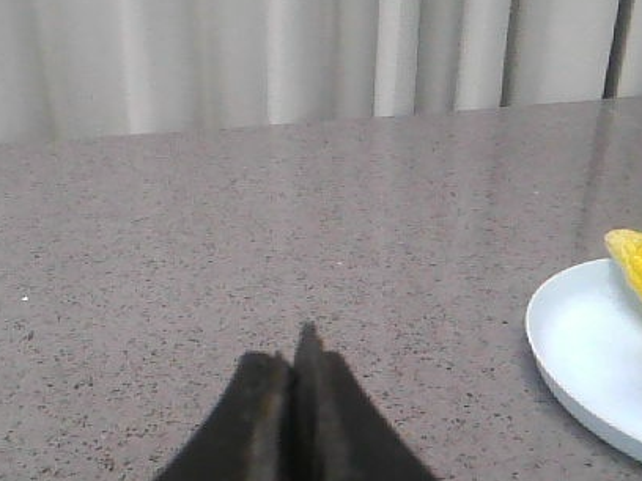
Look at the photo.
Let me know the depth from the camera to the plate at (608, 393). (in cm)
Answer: 39.3 centimeters
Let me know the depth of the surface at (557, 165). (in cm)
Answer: 66.6 centimeters
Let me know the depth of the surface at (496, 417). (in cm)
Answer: 38.0 centimeters
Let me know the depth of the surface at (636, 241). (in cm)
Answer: 46.1 centimeters
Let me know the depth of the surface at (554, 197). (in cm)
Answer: 60.8 centimeters
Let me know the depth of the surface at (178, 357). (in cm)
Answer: 42.0 centimeters
